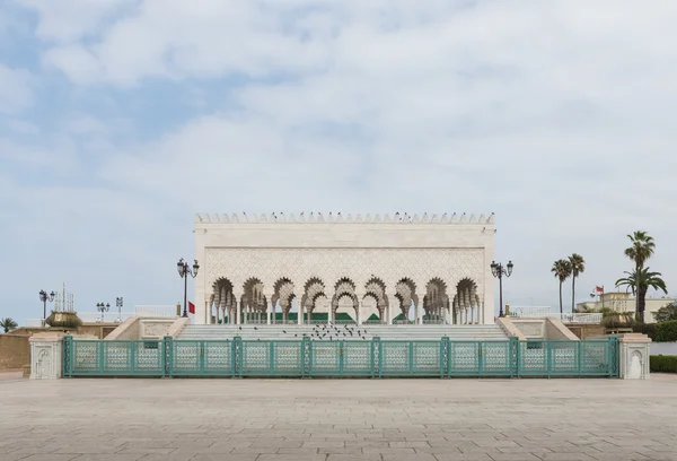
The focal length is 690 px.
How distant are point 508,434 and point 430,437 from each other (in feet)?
2.82

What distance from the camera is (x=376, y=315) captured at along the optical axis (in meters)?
54.2

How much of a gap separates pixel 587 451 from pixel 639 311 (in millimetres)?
40086

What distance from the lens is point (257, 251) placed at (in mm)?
34969

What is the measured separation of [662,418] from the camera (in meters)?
8.39

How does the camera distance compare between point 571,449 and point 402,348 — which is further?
point 402,348

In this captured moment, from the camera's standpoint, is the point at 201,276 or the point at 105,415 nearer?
the point at 105,415

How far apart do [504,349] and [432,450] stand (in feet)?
33.7

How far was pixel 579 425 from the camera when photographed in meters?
7.75

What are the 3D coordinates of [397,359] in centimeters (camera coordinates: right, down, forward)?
(137, 298, 1590)

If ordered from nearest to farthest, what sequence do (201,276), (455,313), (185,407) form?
1. (185,407)
2. (201,276)
3. (455,313)

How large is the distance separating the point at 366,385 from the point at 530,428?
21.3 feet

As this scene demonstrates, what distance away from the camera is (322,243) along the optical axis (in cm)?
3506

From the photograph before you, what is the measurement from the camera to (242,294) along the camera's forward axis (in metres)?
34.8

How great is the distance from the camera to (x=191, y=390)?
492 inches

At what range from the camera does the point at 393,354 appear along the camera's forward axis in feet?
52.1

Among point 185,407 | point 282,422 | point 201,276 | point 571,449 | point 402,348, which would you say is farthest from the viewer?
point 201,276

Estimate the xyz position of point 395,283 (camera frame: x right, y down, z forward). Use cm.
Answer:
(290, 267, 3506)

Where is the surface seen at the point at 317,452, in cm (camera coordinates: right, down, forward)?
(-18, 195, 605)

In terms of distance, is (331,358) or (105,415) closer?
(105,415)

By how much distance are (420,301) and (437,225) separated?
13.2 feet

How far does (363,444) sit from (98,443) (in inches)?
99.2

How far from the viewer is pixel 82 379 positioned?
1563 cm
